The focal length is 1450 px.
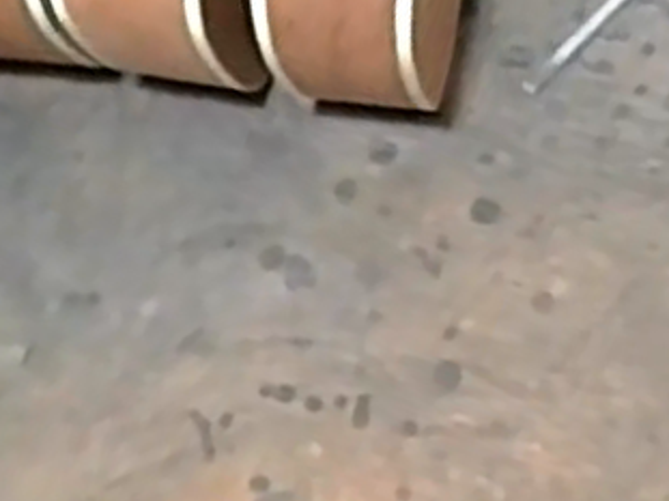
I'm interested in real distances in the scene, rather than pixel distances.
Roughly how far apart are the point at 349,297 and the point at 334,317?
1.0 cm

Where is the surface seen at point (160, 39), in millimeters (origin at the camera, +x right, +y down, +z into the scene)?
(-66, -80, 563)

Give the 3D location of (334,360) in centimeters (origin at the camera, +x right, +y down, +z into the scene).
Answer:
(0.1, 4.5, 61.1)

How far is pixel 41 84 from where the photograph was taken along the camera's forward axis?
0.67 metres

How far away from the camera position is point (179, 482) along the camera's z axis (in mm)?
604

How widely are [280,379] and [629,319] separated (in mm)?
146

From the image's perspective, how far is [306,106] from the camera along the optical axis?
25.85 inches

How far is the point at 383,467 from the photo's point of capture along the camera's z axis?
0.59 metres

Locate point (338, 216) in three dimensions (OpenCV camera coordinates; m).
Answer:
(0.002, -0.015, 0.633)

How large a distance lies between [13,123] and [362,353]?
0.19 m

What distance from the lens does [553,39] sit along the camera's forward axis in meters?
0.65

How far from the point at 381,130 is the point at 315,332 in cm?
9.5

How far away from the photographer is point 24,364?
0.63m

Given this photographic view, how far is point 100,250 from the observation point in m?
0.64

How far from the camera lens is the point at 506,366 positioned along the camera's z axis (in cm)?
59.9

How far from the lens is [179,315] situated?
628 millimetres

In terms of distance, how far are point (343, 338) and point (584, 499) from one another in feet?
0.39

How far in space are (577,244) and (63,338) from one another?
0.22m
